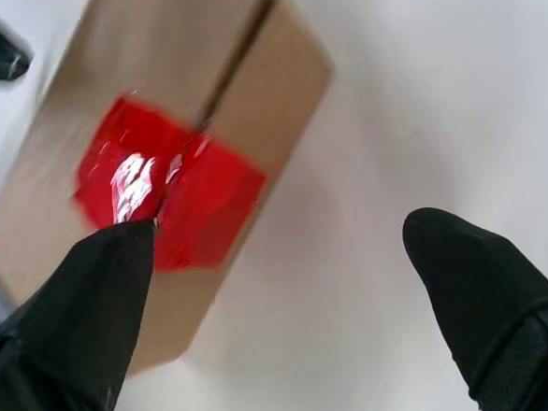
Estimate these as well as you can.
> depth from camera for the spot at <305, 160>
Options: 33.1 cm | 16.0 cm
16.0 cm
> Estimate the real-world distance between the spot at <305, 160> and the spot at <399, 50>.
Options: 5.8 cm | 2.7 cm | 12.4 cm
5.8 cm
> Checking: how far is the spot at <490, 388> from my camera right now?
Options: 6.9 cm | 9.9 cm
6.9 cm
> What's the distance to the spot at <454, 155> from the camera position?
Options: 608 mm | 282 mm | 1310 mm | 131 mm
131 mm
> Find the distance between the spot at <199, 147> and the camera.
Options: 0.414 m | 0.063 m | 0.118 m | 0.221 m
0.118 m
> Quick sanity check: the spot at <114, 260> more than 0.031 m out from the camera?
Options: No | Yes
Yes
